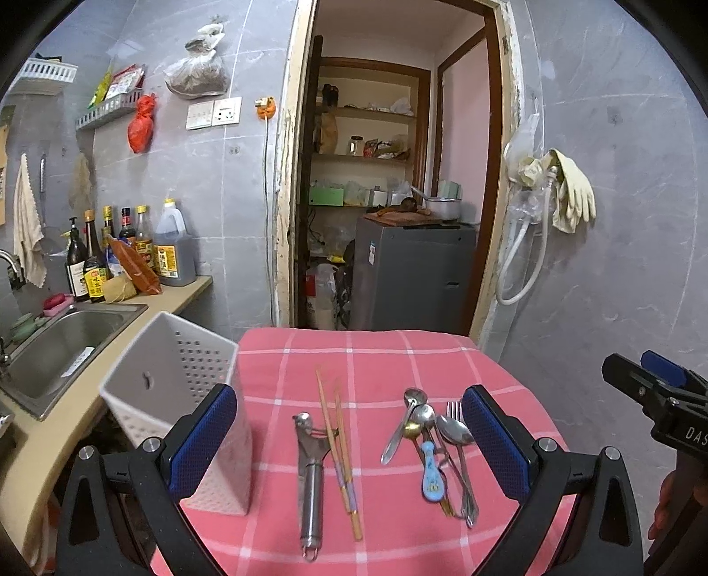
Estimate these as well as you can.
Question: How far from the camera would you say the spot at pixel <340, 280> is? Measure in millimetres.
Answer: 1824

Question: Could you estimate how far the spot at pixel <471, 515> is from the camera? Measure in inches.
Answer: 7.7

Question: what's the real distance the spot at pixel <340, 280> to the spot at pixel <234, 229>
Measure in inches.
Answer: 44.7

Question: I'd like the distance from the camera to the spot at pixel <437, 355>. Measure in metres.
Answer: 0.446

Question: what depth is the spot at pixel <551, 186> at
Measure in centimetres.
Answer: 56.2

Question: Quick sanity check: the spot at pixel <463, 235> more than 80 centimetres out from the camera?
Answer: Yes

